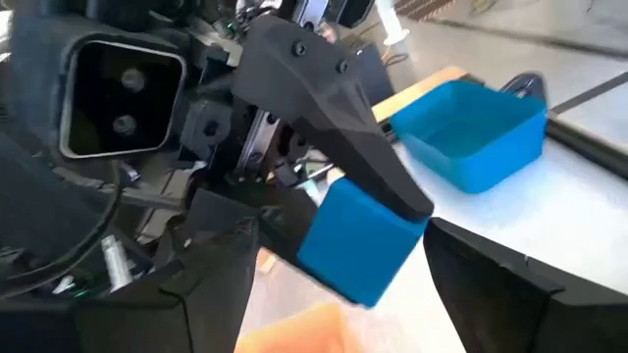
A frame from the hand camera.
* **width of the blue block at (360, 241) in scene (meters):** 0.031
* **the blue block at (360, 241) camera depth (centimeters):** 10.2
